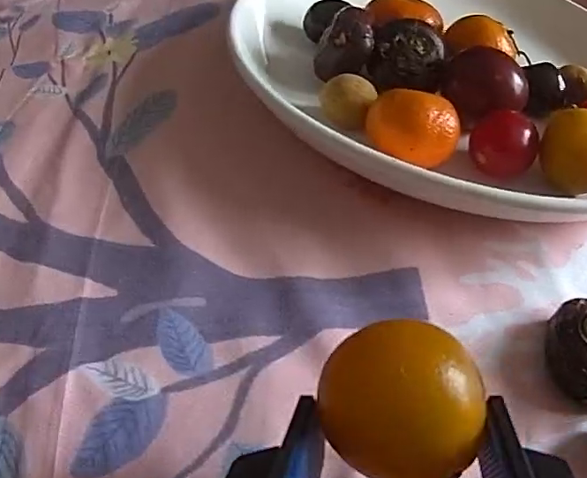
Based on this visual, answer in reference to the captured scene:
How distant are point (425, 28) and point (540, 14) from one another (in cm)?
14.7

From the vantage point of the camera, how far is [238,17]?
25.2 cm

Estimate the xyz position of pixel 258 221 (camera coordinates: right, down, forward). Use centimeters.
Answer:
(-1.4, -0.7, 21.0)

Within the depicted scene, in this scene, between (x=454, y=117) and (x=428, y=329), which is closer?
(x=428, y=329)

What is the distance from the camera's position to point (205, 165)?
229 millimetres

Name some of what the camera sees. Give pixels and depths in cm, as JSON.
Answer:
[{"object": "white oval bowl", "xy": [275, 64], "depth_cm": 26.9}, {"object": "orange fruit", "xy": [403, 405], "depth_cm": 9.9}]

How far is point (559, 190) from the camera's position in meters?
0.213

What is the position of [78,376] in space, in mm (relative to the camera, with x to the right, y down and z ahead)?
(-72, 43, 165)

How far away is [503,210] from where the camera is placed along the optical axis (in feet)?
0.610

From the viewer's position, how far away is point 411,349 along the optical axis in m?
0.105

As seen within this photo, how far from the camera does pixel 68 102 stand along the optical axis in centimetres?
26.5

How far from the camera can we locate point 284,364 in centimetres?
17.1

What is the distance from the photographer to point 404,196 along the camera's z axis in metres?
0.221

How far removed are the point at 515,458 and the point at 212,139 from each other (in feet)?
0.627

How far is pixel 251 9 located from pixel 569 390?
0.234 m

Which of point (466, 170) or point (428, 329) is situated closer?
point (428, 329)

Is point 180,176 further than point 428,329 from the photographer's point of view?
Yes

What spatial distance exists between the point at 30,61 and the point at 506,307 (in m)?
0.298
